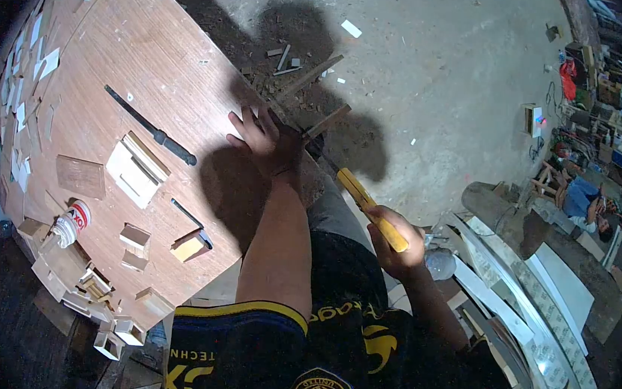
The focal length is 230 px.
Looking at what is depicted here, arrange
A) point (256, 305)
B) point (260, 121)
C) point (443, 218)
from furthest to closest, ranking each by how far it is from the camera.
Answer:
point (443, 218) → point (260, 121) → point (256, 305)

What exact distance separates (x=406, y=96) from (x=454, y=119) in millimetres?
439

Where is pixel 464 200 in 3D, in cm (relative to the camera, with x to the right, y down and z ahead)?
(130.8, 3.5, 165.7)

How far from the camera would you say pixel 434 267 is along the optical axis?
61.84 inches

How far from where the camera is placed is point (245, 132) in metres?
0.406

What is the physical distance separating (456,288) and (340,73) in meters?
1.941

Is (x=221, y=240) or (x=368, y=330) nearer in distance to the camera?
(x=368, y=330)

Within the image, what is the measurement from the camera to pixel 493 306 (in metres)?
1.429

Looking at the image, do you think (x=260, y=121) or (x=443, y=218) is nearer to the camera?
(x=260, y=121)

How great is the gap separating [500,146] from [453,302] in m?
1.506

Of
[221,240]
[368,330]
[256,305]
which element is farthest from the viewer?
[221,240]

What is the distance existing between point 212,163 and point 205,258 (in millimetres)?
269

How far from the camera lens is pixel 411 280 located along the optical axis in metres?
0.310

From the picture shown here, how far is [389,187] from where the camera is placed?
1.476 metres

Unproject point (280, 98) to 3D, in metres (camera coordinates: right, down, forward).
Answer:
(-0.157, -0.487, 1.091)

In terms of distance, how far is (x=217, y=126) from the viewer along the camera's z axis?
16.47 inches

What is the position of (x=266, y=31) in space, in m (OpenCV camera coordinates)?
(-0.238, -0.824, 0.944)

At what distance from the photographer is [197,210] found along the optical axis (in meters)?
0.495

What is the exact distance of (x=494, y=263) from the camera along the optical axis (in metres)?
1.526

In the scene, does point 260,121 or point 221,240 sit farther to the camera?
point 221,240

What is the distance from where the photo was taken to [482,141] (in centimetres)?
142.8

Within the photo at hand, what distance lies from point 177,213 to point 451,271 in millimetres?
2055

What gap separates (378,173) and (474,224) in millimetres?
1194
